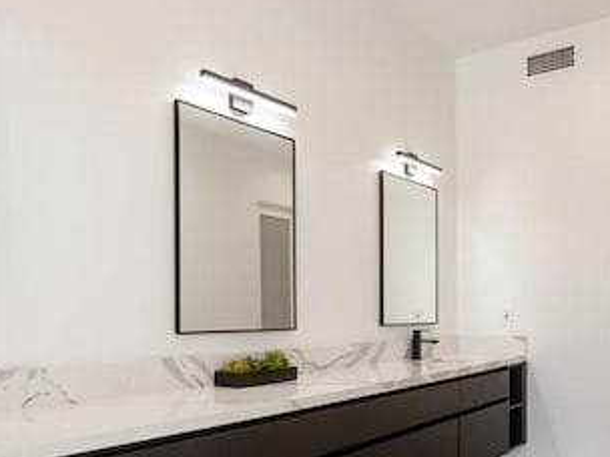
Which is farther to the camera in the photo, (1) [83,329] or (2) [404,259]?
(2) [404,259]

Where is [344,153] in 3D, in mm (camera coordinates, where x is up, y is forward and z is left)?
(423, 3863, -214)

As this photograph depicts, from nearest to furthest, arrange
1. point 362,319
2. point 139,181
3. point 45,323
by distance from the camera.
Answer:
point 45,323 → point 139,181 → point 362,319

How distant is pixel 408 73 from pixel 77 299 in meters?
3.11

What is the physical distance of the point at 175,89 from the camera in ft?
9.09

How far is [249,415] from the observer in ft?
6.75

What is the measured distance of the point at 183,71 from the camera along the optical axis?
282cm

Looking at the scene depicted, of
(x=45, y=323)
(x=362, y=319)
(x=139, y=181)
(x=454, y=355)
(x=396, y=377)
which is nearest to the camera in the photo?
(x=45, y=323)

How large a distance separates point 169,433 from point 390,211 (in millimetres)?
2719

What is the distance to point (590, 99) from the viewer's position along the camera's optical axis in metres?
4.65

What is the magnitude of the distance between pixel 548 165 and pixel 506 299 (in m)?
0.98

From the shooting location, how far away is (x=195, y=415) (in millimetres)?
1880

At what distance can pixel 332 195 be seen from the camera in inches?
147

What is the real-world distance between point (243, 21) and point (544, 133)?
2.56 metres

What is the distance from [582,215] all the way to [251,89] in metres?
2.66

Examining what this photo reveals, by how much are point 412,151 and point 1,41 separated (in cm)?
299

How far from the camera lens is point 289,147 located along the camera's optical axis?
340cm

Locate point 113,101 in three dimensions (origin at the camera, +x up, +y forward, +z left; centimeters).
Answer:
(48, 248, 74)

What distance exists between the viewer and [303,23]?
3640 millimetres

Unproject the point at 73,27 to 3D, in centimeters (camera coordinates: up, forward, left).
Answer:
(72, 237, 84)

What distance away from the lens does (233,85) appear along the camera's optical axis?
9.85ft

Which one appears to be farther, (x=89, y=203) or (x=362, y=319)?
(x=362, y=319)

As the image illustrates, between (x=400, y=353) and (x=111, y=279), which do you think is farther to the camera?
(x=400, y=353)
